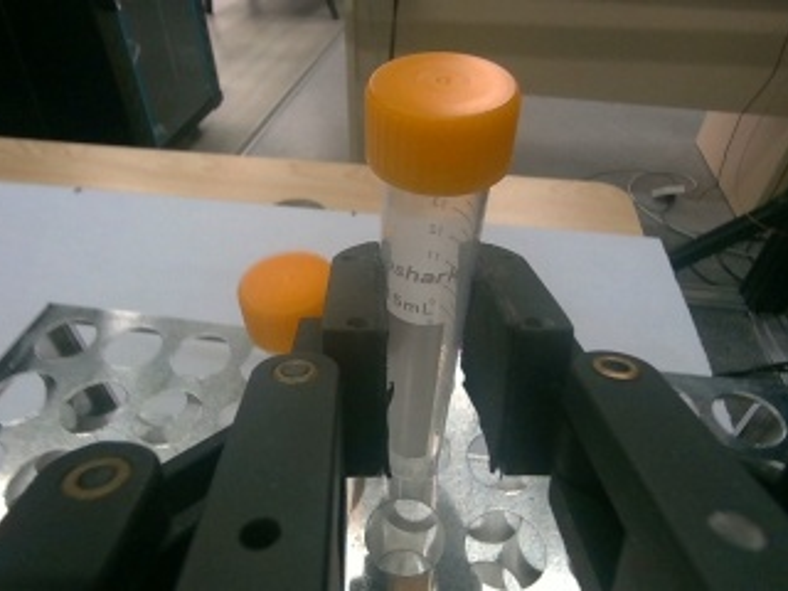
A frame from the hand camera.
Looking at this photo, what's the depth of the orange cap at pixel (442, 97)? 6.7 centimeters.
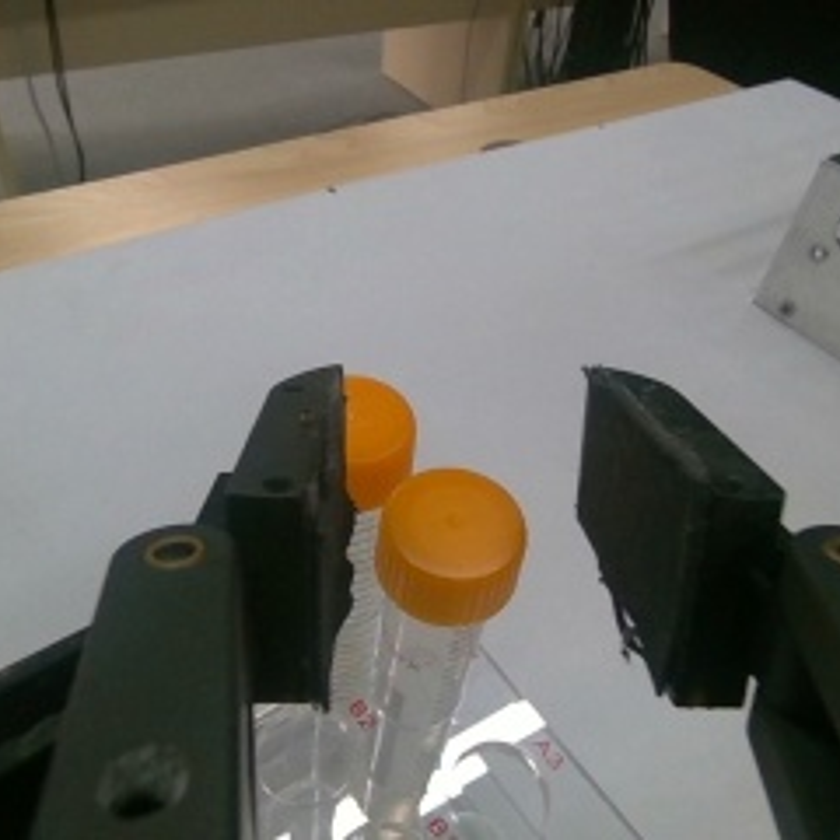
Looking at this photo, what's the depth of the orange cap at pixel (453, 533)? 10.5 centimeters.
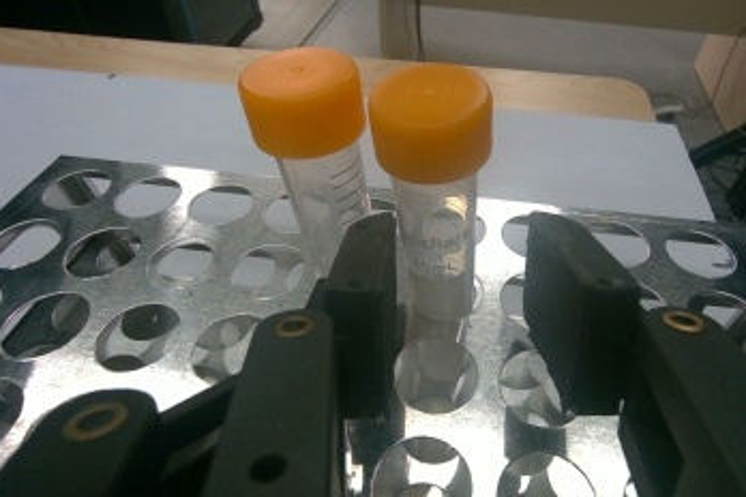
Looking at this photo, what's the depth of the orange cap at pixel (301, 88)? 7.6 centimeters.
